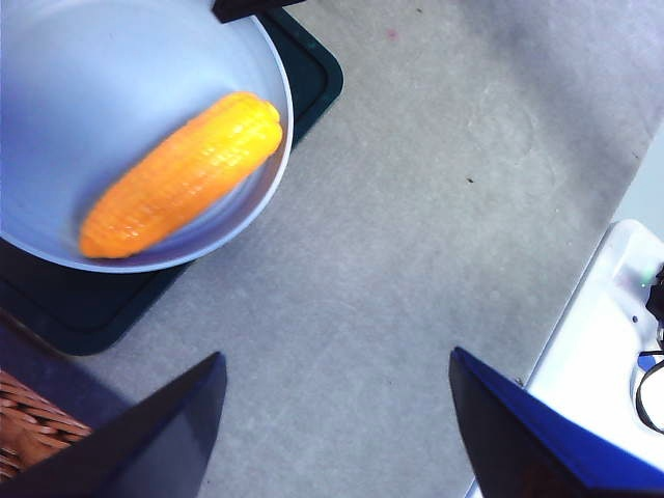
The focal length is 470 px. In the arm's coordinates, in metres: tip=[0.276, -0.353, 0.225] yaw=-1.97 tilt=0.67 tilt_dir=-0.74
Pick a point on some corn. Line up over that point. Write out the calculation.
Corn: pixel (182, 174)
Spot straight below the gripper: (264, 371)
Gap right in the picture ≈ -0.056 m
Gap up in the picture ≈ 0.104 m
Picture right, in the arm's axes = (cos(yaw), sin(yaw)) = (cos(-1.97), sin(-1.97)) = (-0.389, -0.921)
Picture up, in the arm's axes = (-sin(yaw), cos(yaw)) = (0.921, -0.389)
Move = gap right · picture right + gap up · picture up = -0.056 · (-0.389, -0.921) + 0.104 · (0.921, -0.389) = (0.118, 0.011) m
Goal = tip + move = (0.276, -0.353) + (0.118, 0.011) = (0.394, -0.342) m
Length of the move = √(0.118² + 0.011²) = 0.119 m
Lined up before moving (within 0.02 m)? 0.119 ≥ 0.02, so no
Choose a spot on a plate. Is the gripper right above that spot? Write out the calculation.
Plate: pixel (62, 84)
Spot straight below the gripper: (264, 371)
Gap right in the picture ≈ -0.131 m
Gap up in the picture ≈ 0.167 m
Picture right, in the arm's axes = (cos(yaw), sin(yaw)) = (cos(-1.97), sin(-1.97)) = (-0.389, -0.921)
Picture up, in the arm's axes = (-sin(yaw), cos(yaw)) = (0.921, -0.389)
Move = gap right · picture right + gap up · picture up = -0.131 · (-0.389, -0.921) + 0.167 · (0.921, -0.389) = (0.205, 0.056) m
Goal = tip + move = (0.276, -0.353) + (0.205, 0.056) = (0.481, -0.297) m
Length of the move = √(0.205² + 0.056²) = 0.213 m
Lined up (within 0.02 m)? 0.213 ≥ 0.02, so no
